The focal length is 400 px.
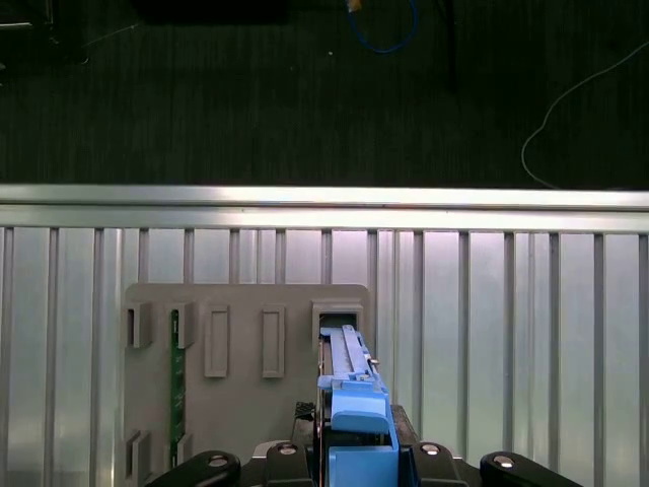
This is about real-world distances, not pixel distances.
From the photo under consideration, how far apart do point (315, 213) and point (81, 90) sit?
46.30 inches

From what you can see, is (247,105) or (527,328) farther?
(247,105)

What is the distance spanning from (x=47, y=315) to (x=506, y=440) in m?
0.412

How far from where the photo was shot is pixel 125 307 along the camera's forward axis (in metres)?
0.315

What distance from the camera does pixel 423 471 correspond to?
9.5cm

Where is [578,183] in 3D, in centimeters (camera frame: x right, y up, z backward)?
(75.8, 19.6, -118.7)

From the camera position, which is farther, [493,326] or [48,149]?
[48,149]

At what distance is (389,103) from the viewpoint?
1.181 metres

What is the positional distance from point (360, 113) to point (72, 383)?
103.4cm

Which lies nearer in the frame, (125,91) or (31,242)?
(31,242)

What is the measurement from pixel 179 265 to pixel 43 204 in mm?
132

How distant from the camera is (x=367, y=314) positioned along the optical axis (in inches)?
13.33

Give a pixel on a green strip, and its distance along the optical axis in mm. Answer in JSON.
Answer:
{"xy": [178, 378], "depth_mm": 323}

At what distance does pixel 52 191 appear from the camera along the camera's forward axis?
343 mm

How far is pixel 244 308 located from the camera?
336mm

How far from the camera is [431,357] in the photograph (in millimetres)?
346

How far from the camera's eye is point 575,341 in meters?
0.347

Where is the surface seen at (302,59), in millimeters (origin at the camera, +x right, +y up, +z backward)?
(-65, 559, -1179)
